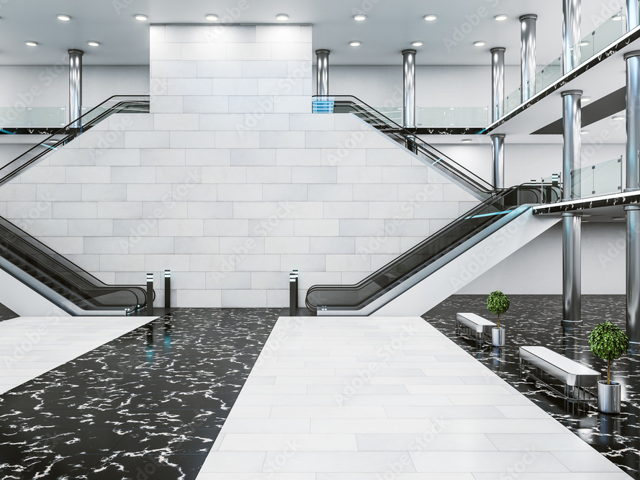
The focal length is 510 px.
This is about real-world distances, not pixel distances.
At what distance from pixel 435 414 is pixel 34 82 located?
1026 inches

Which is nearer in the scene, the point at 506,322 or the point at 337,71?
the point at 506,322

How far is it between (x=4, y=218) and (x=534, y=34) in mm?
20011

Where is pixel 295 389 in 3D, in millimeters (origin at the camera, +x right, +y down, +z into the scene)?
(-368, 2248, 7698)

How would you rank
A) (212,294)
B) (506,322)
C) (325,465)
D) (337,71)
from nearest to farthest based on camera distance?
(325,465), (506,322), (212,294), (337,71)

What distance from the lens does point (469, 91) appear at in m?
25.0

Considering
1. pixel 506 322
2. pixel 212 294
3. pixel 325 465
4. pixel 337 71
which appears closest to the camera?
pixel 325 465

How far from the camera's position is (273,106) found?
18.4 metres

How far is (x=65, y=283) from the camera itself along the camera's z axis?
15858 millimetres

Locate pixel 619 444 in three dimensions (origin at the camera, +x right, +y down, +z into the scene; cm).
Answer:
(326, 223, 559)

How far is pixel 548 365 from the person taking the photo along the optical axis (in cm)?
767

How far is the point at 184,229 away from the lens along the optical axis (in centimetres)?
1805

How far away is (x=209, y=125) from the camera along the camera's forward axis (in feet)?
60.0

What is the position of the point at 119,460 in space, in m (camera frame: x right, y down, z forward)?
(-2.02, 2.23, 5.17)

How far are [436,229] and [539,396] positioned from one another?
11.3 meters

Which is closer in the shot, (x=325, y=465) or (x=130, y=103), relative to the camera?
(x=325, y=465)

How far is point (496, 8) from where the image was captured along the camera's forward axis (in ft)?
61.3

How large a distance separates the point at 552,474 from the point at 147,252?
51.4ft

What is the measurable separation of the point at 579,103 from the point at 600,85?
771 millimetres

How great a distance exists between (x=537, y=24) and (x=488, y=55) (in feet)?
10.9

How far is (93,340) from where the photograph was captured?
454 inches

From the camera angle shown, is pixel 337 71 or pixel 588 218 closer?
pixel 588 218

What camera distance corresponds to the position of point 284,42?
61.4 feet
